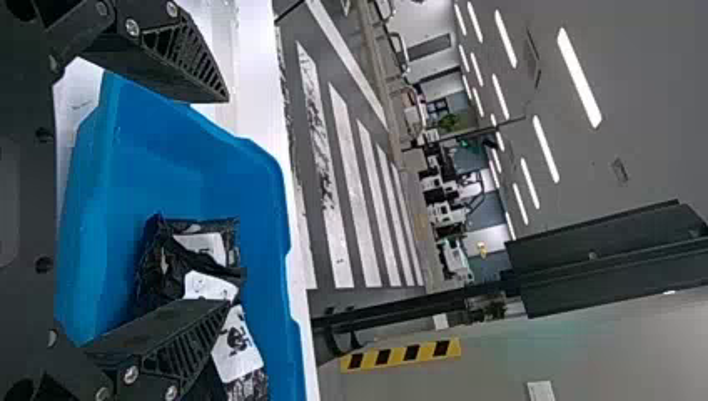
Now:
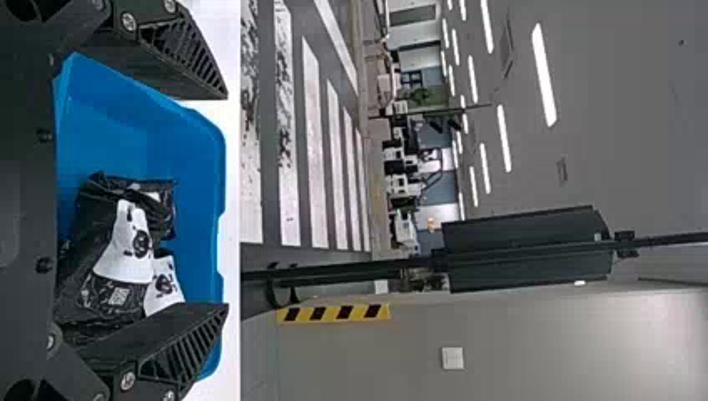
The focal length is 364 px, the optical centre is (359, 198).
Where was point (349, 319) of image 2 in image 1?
[417, 360]
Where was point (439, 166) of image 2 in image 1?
[480, 188]
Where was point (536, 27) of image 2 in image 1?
[561, 32]
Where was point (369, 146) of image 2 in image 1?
[407, 178]
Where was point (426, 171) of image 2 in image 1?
[468, 195]
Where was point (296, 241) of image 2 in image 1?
[349, 282]
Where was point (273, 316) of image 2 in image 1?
[337, 365]
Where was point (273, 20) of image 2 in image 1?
[299, 71]
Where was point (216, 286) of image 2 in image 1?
[293, 335]
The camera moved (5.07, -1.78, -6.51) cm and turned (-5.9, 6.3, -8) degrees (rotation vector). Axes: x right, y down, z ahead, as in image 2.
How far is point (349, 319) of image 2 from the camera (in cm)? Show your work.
Same point in image 1: (417, 360)
Lens distortion: small
Without the rotation = (417, 360) rotated by (5.9, -6.3, 8) degrees = (356, 319)
Parallax in x = 356 - 349 = 7 px, too small to triangulate
Depth by eye ~ 243.3 cm
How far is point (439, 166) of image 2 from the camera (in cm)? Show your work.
Same point in image 1: (480, 188)
Lens distortion: small
Without the rotation = (480, 188) rotated by (5.9, -6.3, 8) degrees = (440, 165)
Parallax in x = 440 - 439 = 1 px, too small to triangulate
Depth by eye ~ 978.3 cm
